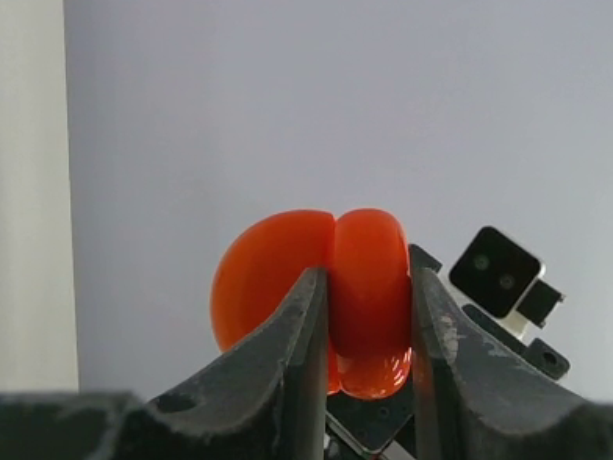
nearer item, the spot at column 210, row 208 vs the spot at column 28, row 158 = The spot at column 28, row 158.
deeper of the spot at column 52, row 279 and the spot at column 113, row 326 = The spot at column 113, row 326.
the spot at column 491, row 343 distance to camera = 9.6 cm.
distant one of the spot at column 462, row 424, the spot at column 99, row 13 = The spot at column 99, row 13.
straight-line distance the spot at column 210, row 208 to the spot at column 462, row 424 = 72.2 cm.
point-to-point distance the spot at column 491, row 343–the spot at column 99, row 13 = 73.5 cm.
